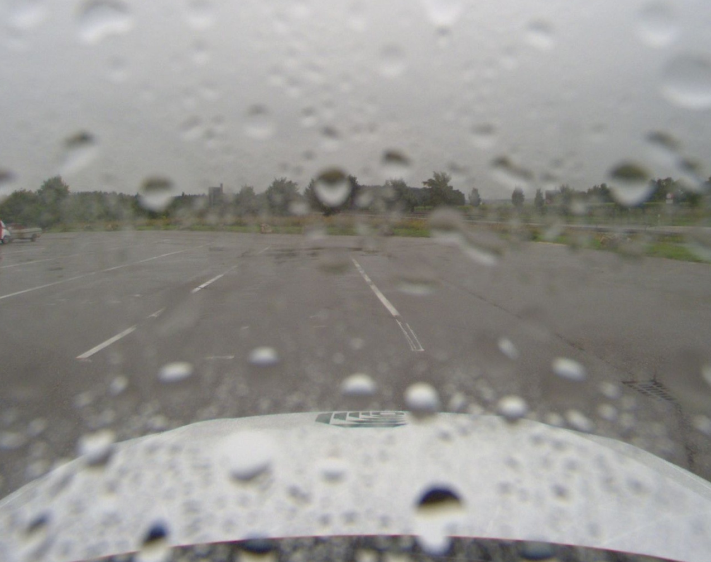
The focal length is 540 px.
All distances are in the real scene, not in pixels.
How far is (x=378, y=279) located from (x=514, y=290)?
3.23 meters

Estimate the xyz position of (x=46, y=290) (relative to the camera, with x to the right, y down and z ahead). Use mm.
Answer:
(-6289, 167, 11095)

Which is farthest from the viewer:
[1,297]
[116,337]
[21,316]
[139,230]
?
[139,230]

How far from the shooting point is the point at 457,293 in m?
10.0

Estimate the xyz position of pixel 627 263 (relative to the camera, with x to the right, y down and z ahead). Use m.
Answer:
(6.96, -0.49, 14.00)

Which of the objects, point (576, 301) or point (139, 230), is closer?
point (576, 301)

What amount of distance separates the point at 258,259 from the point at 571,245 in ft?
36.9

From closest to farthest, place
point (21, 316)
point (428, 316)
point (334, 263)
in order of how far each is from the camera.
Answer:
point (428, 316) → point (21, 316) → point (334, 263)

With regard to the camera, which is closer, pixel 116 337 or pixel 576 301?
pixel 116 337

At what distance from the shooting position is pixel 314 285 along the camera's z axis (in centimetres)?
1132

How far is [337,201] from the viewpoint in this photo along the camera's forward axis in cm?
7016

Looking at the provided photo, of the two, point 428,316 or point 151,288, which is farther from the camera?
point 151,288

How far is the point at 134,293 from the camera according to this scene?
10.6 meters

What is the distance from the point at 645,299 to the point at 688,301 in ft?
1.88

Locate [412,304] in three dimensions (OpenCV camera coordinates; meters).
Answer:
(0.90, 0.35, 8.84)

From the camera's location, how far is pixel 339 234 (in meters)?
34.3

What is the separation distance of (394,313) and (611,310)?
311 centimetres

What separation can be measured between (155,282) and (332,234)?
2212 cm

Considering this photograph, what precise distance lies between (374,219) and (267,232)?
9.04 metres

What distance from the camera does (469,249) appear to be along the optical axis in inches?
793

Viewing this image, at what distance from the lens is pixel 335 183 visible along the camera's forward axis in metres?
71.1

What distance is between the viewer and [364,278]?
12279 mm

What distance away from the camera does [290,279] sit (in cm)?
1257
